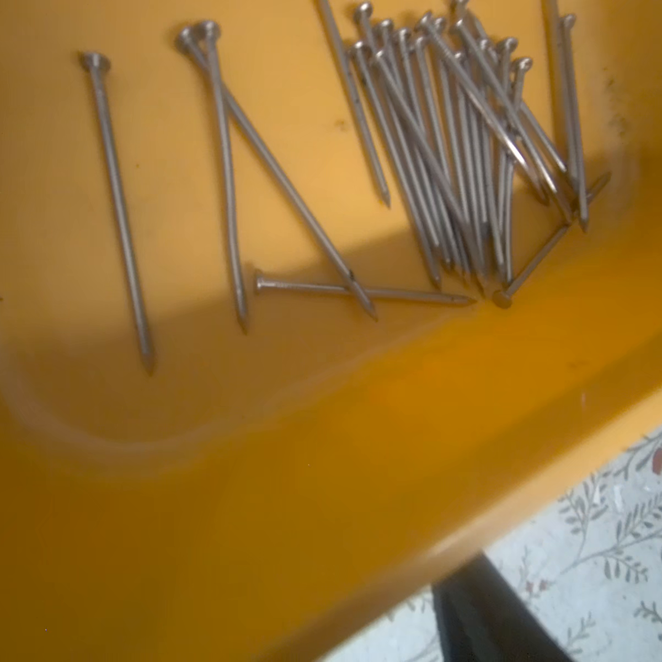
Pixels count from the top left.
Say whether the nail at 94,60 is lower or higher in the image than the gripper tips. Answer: higher
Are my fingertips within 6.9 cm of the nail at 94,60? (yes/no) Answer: no
